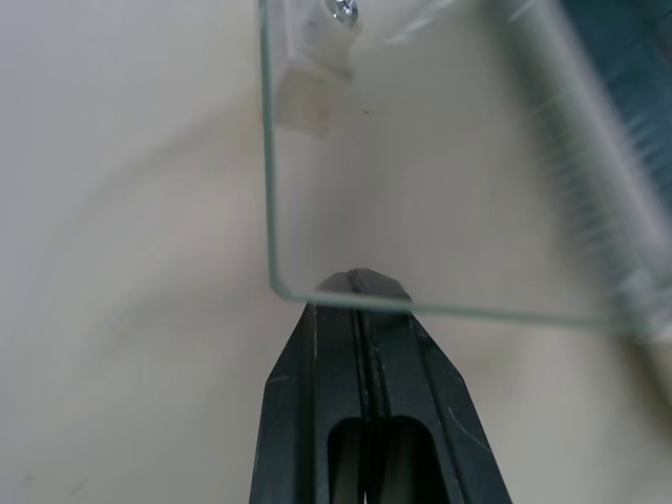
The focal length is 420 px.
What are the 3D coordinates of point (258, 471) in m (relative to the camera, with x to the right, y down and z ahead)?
(-0.010, 0.029, 0.055)

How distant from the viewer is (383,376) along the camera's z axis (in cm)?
6.2

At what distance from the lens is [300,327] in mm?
74

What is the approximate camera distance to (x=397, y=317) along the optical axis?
0.241 feet

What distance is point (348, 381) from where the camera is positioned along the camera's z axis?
0.203 feet

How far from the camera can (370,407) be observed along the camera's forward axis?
0.06m

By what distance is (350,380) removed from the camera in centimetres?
6.2

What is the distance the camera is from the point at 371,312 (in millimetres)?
74

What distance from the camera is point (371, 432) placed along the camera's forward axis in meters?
0.06

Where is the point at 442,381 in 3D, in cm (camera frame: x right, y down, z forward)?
(1.7, 2.0, 6.4)

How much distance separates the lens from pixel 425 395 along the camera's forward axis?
0.06 metres
